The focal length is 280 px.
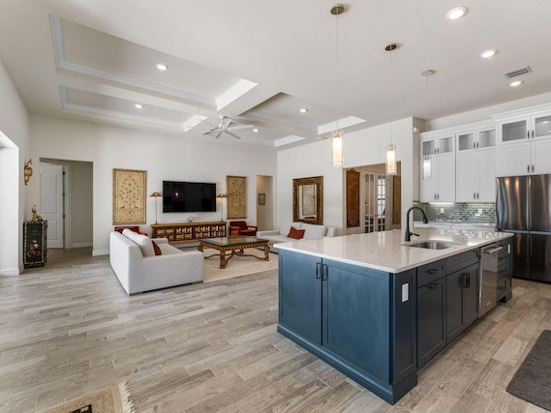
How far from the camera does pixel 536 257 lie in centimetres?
437

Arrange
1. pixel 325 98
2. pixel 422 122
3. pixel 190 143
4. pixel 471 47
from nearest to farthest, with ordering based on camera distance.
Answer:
pixel 471 47
pixel 325 98
pixel 422 122
pixel 190 143

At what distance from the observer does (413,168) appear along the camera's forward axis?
19.1 ft

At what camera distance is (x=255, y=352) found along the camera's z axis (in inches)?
96.4

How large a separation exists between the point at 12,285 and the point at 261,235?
4916 mm

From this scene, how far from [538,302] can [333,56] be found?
160 inches

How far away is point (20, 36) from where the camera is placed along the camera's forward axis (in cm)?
308

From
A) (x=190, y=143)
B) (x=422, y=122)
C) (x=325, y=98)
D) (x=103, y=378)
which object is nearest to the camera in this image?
(x=103, y=378)

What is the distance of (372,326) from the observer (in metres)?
1.95

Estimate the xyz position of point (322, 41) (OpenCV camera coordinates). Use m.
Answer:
(0.52, -1.79, 3.03)

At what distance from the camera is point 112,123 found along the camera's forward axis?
653cm

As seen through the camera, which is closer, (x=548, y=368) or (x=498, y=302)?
(x=548, y=368)

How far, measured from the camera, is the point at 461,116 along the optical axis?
5.65 meters

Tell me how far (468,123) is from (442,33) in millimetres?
3340

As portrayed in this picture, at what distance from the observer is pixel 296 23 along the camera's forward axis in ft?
8.93

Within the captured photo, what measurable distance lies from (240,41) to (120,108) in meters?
4.18

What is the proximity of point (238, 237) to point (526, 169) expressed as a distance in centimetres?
556

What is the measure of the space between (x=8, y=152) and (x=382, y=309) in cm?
615

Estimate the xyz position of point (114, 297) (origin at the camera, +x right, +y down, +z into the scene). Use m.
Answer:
(-2.19, 1.24, 3.85)

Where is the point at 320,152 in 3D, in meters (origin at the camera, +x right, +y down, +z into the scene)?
(1.30, -1.58, 8.14)

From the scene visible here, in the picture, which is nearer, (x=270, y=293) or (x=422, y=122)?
(x=270, y=293)

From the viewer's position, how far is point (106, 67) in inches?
164
